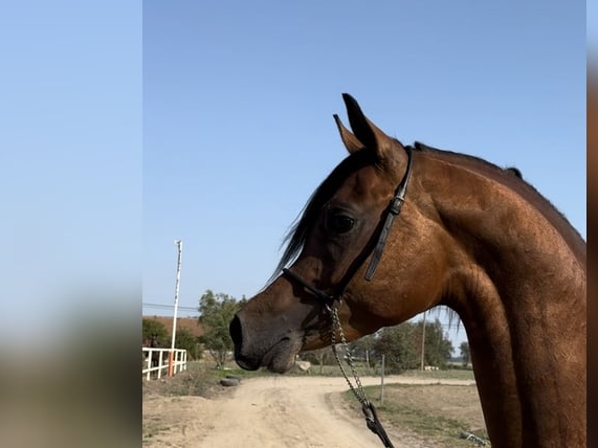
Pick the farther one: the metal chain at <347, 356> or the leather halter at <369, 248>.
metal chain
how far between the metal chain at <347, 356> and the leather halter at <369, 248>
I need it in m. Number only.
0.346
